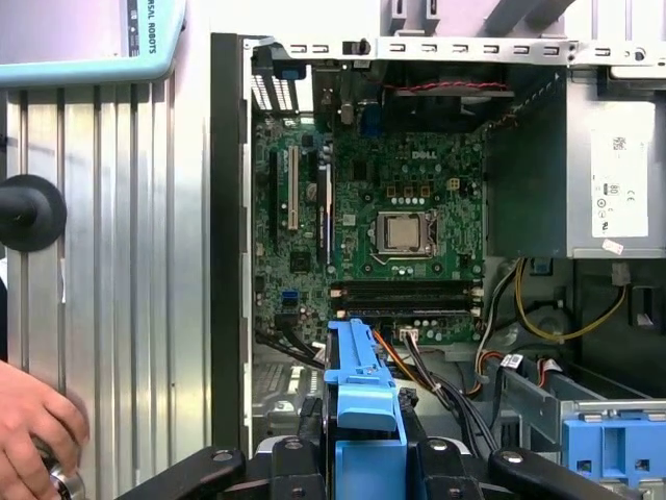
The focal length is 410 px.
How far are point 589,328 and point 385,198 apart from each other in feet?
0.766

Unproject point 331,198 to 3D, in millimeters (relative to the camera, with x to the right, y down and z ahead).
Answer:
(-2, -50, 367)

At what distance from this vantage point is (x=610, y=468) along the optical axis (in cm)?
29.7

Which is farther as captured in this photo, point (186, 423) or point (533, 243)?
point (186, 423)

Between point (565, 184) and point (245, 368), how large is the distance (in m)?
0.269

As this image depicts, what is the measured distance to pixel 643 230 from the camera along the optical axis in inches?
11.91

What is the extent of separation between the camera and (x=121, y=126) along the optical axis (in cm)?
44.7

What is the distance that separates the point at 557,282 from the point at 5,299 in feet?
2.065

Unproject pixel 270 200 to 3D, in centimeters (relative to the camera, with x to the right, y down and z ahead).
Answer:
(-6.6, -5.7, 43.2)

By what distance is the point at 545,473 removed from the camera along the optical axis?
0.099 metres

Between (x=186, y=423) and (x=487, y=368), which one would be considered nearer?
(x=487, y=368)

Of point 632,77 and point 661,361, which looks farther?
point 661,361

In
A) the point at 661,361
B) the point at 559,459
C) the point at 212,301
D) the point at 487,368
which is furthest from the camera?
the point at 487,368

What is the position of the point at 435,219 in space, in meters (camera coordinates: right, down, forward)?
(0.109, -0.038, 0.438)

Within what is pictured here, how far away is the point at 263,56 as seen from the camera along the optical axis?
0.302 metres

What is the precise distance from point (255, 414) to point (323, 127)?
290 millimetres

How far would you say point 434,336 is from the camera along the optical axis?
1.443 feet

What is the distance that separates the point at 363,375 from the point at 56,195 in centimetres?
44.3

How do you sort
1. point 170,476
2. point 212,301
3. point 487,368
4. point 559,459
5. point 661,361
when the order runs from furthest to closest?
point 487,368 > point 661,361 > point 559,459 > point 212,301 > point 170,476

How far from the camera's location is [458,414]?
1.245 ft

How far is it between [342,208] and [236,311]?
0.643 ft

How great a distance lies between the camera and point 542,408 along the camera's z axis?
1.060ft

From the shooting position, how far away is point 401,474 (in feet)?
0.384
